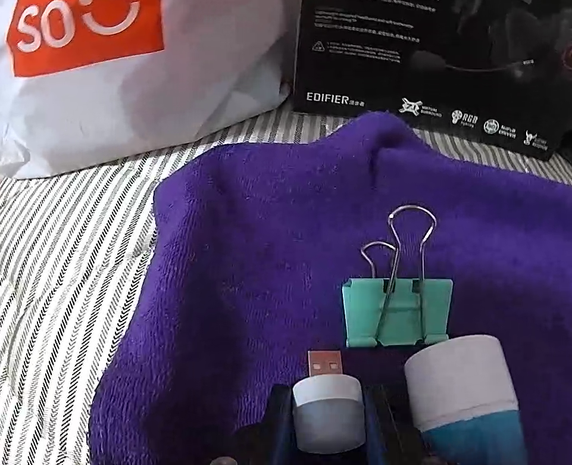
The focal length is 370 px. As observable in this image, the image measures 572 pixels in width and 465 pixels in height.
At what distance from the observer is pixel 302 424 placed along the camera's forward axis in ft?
0.33

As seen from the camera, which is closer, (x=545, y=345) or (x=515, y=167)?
(x=545, y=345)

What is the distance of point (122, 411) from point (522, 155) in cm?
30.3

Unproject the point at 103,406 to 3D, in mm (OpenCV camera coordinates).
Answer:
(-51, 44, 82)

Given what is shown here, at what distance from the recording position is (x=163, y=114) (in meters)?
0.19

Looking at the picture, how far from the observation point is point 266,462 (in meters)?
0.07

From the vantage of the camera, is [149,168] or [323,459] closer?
[323,459]

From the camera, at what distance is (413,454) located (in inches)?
2.76

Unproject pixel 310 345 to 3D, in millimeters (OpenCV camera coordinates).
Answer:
(9, 42, 134)

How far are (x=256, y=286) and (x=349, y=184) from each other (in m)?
0.06

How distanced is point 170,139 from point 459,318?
0.616ft

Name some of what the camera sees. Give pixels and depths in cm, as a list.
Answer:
- small USB night light [329, 414]: 9.7 cm
- green binder clip [396, 310]: 13.0 cm
- purple towel [243, 259]: 14.9 cm
- blue-and-white roll-on bottle [469, 408]: 8.5 cm

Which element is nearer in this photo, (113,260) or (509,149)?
(113,260)

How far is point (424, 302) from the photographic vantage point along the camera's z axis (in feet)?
0.43

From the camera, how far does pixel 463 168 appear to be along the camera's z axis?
0.529ft

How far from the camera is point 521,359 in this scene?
0.13 meters

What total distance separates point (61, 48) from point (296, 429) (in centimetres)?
19.0

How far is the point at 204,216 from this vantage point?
0.14 metres
